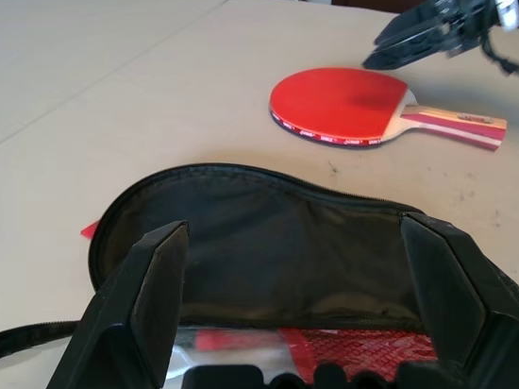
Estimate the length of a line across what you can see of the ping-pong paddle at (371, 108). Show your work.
Real size ~ 24.5 cm
Edge pixels: (270, 100), (505, 120)
Size in the image = sqrt((505 - 270)**2 + (120 - 100)**2) = 236 px
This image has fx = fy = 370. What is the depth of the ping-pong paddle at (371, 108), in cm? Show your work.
Depth = focal length * real size / size in the image = 370 * 24.5 / 236 = 38.4 cm
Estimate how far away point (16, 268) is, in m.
0.28
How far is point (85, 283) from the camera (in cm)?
27.3
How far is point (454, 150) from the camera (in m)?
0.38
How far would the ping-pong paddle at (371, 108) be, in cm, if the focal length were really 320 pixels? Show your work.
Depth = focal length * real size / size in the image = 320 * 24.5 / 236 = 33.2 cm
